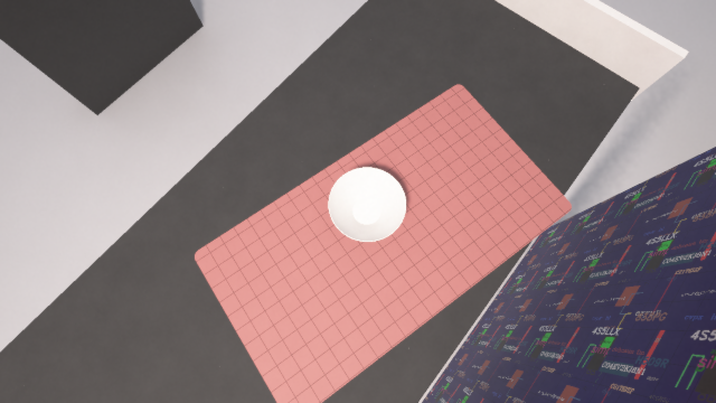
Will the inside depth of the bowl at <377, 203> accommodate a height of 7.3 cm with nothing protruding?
No.
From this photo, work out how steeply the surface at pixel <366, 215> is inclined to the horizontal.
Approximately 0°.
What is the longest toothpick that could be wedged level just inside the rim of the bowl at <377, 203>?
Approximately 14.6 cm.
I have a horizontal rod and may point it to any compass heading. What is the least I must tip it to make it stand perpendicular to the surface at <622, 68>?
Approximately 1°.
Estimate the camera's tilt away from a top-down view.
Approximately 18°.
